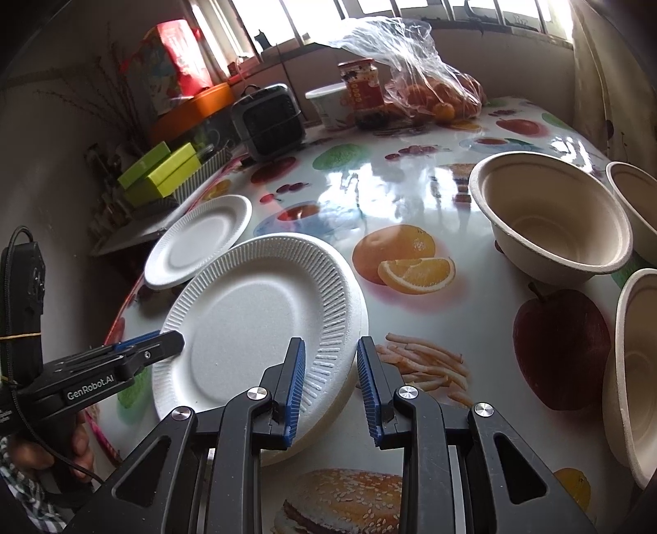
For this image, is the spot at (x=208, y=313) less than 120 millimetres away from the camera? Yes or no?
No
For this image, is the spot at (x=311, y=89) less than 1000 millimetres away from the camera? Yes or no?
Yes
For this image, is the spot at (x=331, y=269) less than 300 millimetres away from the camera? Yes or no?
Yes
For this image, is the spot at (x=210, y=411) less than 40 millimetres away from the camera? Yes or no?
No
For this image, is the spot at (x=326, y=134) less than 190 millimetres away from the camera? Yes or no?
No
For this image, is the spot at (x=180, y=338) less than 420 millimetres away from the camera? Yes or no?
Yes
